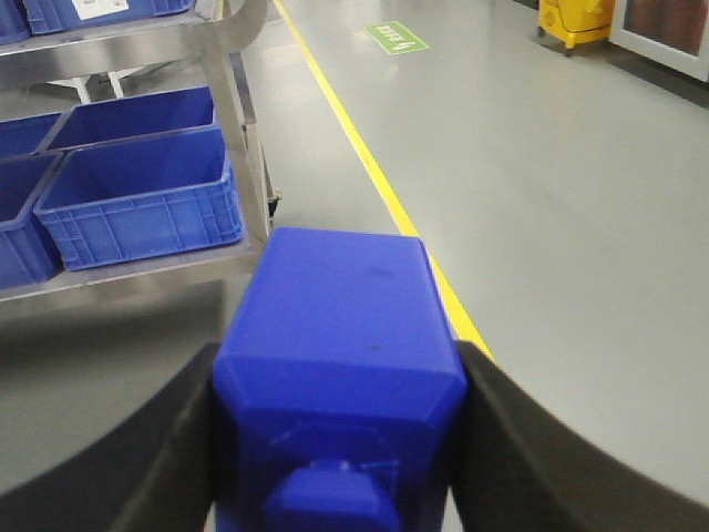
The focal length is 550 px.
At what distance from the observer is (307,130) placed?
2621 mm

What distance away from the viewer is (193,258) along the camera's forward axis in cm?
120.2

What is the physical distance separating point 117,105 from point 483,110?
66.27 inches

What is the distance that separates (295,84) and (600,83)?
5.258 ft

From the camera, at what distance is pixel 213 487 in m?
0.099

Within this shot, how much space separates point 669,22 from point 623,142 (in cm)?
72.3

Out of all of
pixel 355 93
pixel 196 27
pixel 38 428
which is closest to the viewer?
pixel 196 27

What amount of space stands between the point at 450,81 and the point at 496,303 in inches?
68.62

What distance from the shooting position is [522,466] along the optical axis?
7.4 cm

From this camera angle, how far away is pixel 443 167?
2193mm

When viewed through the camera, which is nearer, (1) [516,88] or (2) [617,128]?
(2) [617,128]

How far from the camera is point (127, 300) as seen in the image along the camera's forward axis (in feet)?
5.602

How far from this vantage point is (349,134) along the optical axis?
253.9 centimetres

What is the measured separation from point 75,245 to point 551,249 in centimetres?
132.6

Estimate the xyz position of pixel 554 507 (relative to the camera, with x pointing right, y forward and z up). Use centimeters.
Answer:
(2.5, 6.5, -3.1)

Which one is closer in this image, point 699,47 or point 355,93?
point 699,47

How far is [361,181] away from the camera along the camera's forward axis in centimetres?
217.6

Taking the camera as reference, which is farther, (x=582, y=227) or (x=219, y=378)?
(x=582, y=227)

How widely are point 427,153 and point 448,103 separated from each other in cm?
52.7

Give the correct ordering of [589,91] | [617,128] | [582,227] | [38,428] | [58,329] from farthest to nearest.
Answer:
1. [589,91]
2. [617,128]
3. [582,227]
4. [58,329]
5. [38,428]

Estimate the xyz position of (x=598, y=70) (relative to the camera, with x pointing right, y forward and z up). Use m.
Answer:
(1.316, 2.831, 0.885)

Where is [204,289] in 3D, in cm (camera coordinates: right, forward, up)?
(-43.1, 171.4, -14.8)

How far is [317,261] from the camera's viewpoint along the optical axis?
0.430 feet
